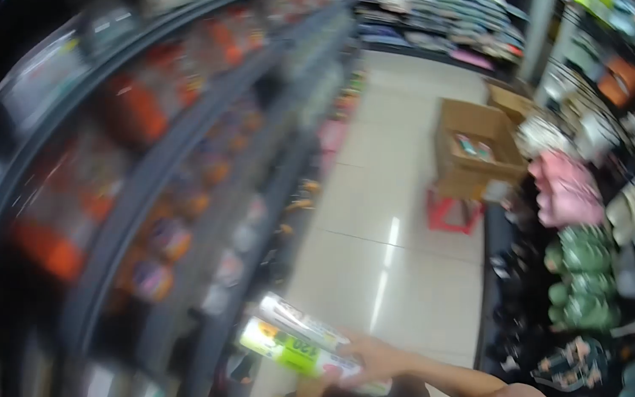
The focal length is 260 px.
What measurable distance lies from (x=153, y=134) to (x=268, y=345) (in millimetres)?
521

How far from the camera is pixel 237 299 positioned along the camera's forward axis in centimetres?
99.7

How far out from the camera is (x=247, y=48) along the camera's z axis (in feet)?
2.415

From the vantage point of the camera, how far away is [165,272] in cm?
61.6

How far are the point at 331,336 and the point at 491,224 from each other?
1519 mm

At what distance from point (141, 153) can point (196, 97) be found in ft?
0.790

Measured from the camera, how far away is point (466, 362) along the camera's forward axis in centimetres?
104.5

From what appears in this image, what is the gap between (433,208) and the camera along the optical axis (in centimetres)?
160.1

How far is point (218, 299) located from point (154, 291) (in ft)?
1.057

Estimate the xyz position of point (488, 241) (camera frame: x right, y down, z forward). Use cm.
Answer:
(108.7, 24.7, 139.9)

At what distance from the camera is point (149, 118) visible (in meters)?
0.502

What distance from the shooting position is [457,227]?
1.513m

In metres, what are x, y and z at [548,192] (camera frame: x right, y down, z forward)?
(1.084, -0.071, 0.885)

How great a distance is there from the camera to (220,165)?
2.669 feet

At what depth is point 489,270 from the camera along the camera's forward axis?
123.6cm

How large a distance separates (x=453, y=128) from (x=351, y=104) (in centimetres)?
96.8

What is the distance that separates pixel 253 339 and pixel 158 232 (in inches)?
16.74

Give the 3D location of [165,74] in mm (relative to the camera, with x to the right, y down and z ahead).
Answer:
(-386, -327, 530)
